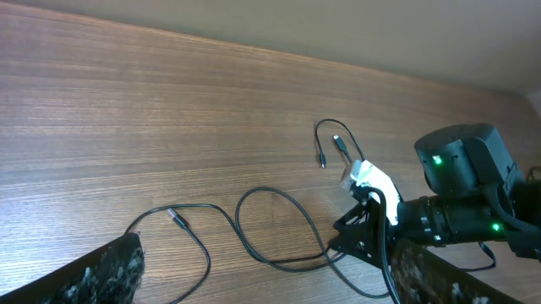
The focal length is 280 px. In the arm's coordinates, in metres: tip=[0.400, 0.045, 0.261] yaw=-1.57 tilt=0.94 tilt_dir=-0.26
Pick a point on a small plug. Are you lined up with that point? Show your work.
Small plug: pixel (179, 219)
Where the gripper would land, going straight down: (192, 272)
Error right in the image ≈ -0.025 m
Error up in the image ≈ 0.061 m
Image right, in the arm's axes = (cos(yaw), sin(yaw)) = (cos(-1.57), sin(-1.57)) = (0.001, -1.000)
Image up, in the arm's axes = (-sin(yaw), cos(yaw)) = (1.000, 0.001)
Move = error right × image right + error up × image up = -0.025 × (0.001, -1.000) + 0.061 × (1.000, 0.001) = (0.061, 0.025) m
Goal = tip + move = (0.400, 0.045) + (0.061, 0.025) = (0.461, 0.070) m
Length of the move = √(0.061² + 0.025²) = 0.066 m
Lined up (within 0.02 m)? 0.066 ≥ 0.02, so no
